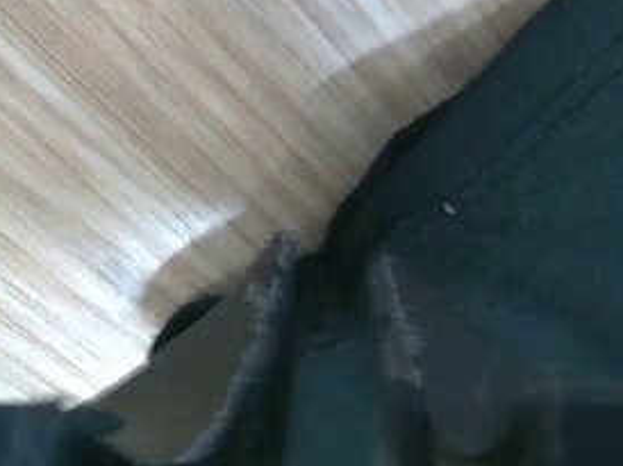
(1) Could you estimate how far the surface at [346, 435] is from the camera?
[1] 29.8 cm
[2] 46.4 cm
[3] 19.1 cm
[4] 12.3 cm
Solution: [3]
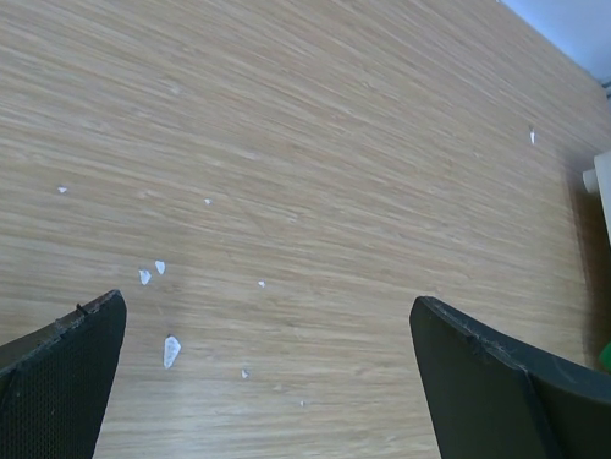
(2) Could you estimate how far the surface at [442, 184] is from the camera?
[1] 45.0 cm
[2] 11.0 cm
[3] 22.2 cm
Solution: [1]
